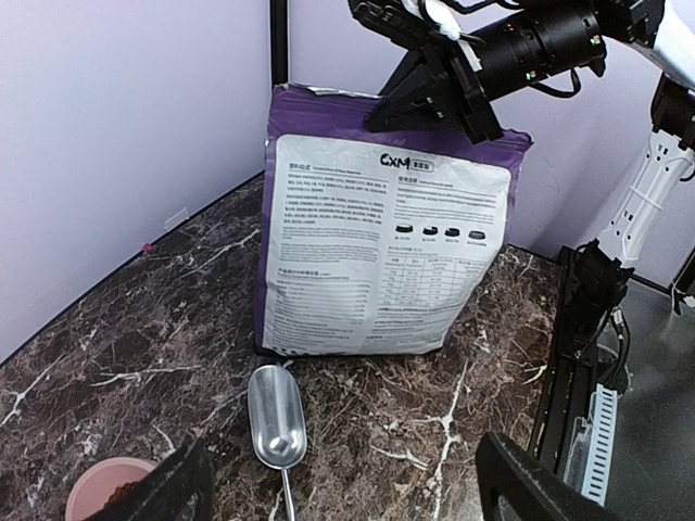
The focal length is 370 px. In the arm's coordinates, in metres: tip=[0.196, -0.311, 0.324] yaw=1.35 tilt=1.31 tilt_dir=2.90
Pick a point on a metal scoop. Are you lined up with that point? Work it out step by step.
Metal scoop: pixel (278, 431)
Going straight down, the gripper lands: below the image
Gap right in the image ≈ -0.054 m
Gap up in the image ≈ 0.131 m
Image right, in the arm's axes = (cos(yaw), sin(yaw)) = (cos(1.35), sin(1.35)) = (0.219, 0.976)
Image up, in the arm's axes = (-sin(yaw), cos(yaw)) = (-0.976, 0.219)
Move = gap right · image right + gap up · image up = -0.054 · (0.219, 0.976) + 0.131 · (-0.976, 0.219) = (-0.140, -0.024) m
Goal = tip + move = (0.196, -0.311) + (-0.140, -0.024) = (0.056, -0.335) m
Length of the move = √((-0.140)² + (-0.024)²) = 0.142 m
Lined up (within 0.02 m)? 0.142 ≥ 0.02, so no
